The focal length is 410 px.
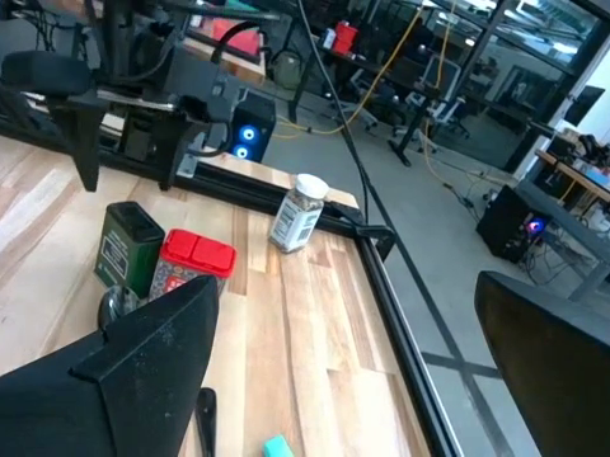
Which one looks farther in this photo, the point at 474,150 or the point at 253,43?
the point at 474,150

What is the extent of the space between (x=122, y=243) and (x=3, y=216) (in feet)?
0.538

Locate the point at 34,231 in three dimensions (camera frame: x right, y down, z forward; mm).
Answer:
(-281, 3, 438)

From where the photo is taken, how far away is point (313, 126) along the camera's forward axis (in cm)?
424.5

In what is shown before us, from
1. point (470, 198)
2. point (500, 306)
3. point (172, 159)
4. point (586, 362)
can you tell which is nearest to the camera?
point (586, 362)

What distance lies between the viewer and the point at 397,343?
0.502 meters

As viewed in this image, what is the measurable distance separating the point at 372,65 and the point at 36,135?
12.905 feet

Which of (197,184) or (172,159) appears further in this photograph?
(197,184)

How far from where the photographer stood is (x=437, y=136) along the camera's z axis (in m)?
5.154

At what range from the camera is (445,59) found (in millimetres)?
4338

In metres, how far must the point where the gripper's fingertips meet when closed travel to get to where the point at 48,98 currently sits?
0.312

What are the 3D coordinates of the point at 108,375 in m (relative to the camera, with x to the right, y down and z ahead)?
(-0.029, 0.022, 0.062)

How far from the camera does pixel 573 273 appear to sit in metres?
3.285

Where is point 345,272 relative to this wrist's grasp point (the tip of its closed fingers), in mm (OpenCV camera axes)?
(45, 46, 496)

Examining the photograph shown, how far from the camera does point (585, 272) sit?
3087 mm

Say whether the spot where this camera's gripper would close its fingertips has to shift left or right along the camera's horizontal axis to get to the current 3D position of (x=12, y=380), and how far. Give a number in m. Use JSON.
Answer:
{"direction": "left", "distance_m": 0.055}

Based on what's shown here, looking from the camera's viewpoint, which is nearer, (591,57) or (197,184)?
(197,184)

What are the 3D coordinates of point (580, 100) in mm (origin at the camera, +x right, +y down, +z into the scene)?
(2488, -1154, 3629)

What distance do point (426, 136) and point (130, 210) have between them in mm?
5139

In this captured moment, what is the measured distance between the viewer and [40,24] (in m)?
1.459

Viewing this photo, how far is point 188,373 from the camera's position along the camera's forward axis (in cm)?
8.9

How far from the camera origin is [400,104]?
16.054 feet

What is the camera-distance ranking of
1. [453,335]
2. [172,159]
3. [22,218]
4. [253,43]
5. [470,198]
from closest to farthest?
[172,159] < [22,218] < [253,43] < [453,335] < [470,198]

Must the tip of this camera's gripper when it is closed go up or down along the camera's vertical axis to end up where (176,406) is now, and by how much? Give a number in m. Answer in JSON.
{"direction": "down", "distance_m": 0.018}

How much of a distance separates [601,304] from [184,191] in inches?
142.98

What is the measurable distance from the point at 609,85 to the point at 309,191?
5.165 metres

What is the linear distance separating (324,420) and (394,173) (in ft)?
13.129
